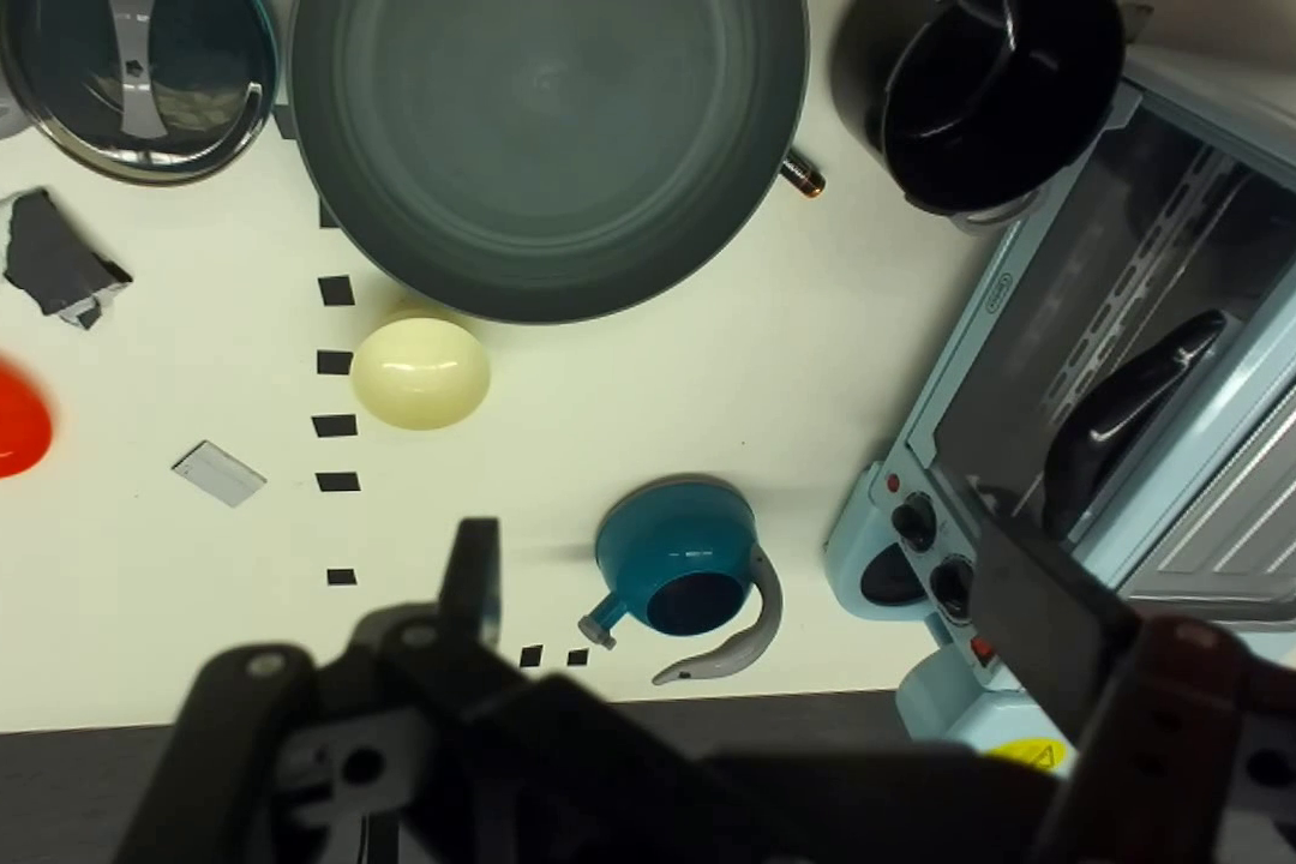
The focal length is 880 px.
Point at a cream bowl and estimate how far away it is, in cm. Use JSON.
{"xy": [420, 371], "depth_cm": 53.1}
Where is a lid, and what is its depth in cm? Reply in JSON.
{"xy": [73, 89], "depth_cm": 39.8}
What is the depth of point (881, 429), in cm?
64.2
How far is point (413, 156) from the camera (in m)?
0.46
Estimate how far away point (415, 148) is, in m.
0.46
